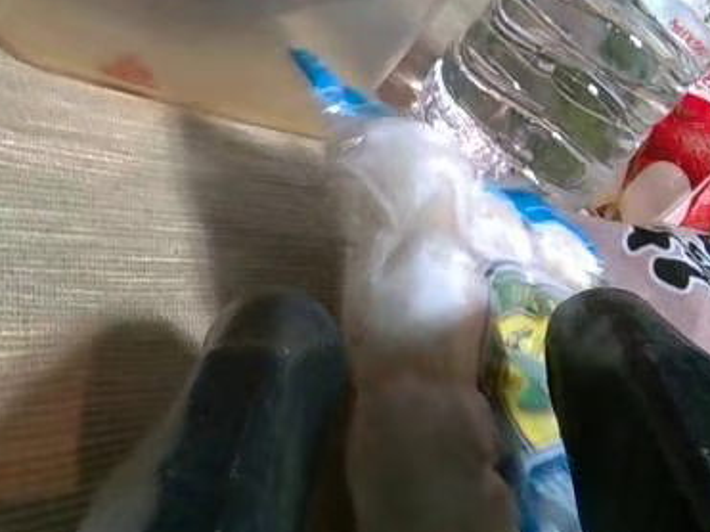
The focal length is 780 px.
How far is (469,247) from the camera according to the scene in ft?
0.393

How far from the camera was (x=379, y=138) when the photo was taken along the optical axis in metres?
0.132

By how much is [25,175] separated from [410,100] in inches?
4.94

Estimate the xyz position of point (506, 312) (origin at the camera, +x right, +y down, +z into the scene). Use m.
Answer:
(0.023, 0.007, 0.115)

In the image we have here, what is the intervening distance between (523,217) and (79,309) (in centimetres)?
7.8

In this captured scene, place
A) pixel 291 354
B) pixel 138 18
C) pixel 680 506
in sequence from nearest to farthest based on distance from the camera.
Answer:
pixel 680 506 → pixel 291 354 → pixel 138 18

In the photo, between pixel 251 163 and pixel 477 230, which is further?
pixel 251 163

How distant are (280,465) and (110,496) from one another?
0.015 m

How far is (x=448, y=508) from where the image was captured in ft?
0.310

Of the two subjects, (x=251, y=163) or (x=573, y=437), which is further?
(x=251, y=163)

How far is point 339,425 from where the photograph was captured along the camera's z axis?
110 mm

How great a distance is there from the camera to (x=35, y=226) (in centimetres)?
11.9

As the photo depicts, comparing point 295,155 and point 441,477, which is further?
point 295,155

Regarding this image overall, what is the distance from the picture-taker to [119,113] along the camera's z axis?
14.7 cm

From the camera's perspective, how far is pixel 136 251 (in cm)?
12.7

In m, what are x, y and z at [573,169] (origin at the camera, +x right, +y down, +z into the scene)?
(0.058, -0.025, 0.205)

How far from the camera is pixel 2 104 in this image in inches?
5.14

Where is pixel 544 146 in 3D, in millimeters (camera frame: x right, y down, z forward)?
(49, -31, 201)

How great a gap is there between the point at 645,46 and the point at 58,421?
0.156m

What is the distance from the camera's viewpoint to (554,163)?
20.3cm

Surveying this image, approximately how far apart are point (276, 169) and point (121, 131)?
0.034 m

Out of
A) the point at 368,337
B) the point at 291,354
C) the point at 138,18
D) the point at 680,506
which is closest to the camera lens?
the point at 680,506

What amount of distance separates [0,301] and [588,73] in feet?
0.477
